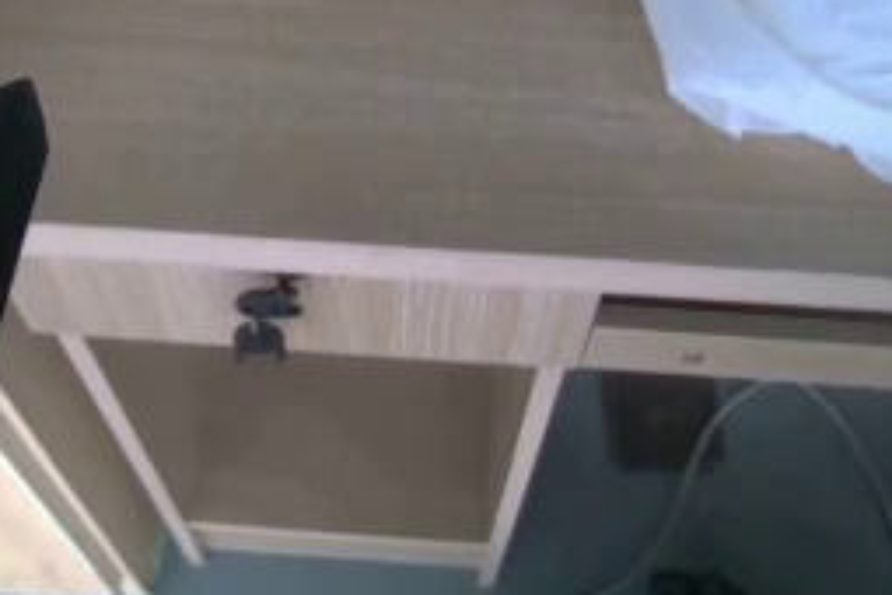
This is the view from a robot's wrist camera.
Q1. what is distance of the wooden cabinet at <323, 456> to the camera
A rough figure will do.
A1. about 102 cm

